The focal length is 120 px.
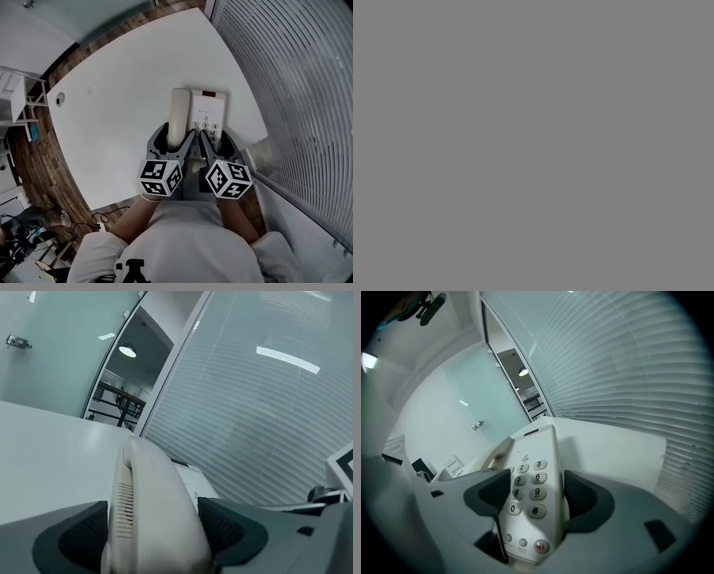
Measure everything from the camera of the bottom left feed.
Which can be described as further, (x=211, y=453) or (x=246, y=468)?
(x=211, y=453)

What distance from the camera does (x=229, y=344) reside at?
50.8 centimetres

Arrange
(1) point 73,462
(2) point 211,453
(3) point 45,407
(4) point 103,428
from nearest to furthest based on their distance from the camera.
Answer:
1. (1) point 73,462
2. (4) point 103,428
3. (2) point 211,453
4. (3) point 45,407

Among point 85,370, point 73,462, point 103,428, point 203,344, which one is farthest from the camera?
point 85,370

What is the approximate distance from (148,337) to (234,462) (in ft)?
11.33

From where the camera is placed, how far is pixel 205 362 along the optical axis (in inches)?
21.93

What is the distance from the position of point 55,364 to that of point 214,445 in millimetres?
1359

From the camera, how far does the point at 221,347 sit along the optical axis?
527mm

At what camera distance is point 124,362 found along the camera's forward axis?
10.837ft

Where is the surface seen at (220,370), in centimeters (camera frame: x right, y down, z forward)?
(19.8, -26.8, 52.0)

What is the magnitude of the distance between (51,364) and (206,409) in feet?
4.19

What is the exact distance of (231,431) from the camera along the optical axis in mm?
473

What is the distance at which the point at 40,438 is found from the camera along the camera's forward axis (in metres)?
0.17

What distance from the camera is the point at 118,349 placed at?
2.95m

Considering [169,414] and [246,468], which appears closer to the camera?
[246,468]

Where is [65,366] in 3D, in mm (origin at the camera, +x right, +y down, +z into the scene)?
(-970, -624, 768)

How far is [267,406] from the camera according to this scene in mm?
422

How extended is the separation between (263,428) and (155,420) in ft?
1.57

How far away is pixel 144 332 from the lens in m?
2.51

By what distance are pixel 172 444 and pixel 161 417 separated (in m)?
0.15

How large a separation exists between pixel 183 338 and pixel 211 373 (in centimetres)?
28.9

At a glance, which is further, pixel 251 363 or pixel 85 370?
pixel 85 370

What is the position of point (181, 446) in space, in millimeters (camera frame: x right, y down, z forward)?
(23, 64, 556)
